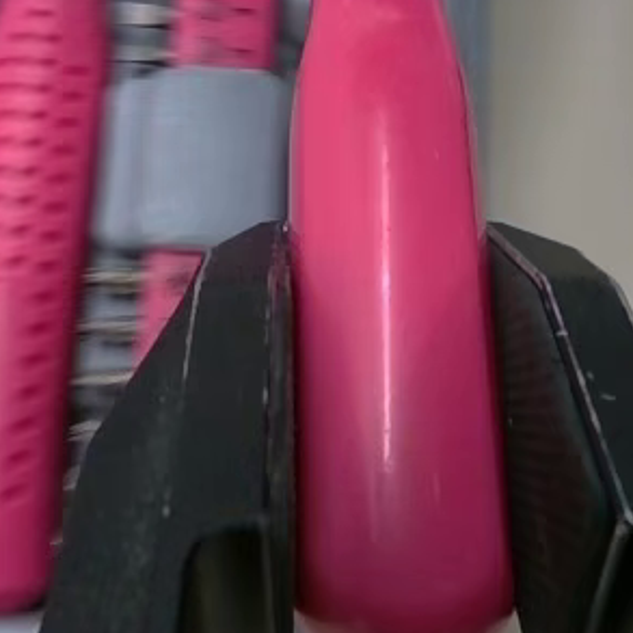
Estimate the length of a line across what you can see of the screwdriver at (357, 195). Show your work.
True size: about 2.0 cm
Opposite edges: (289, 197), (477, 193)
Size in pixels = sqrt((477 - 289)^2 + (197 - 193)^2) = 188 px
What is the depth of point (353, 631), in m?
0.07
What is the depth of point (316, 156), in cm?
9.2
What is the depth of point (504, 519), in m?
0.07
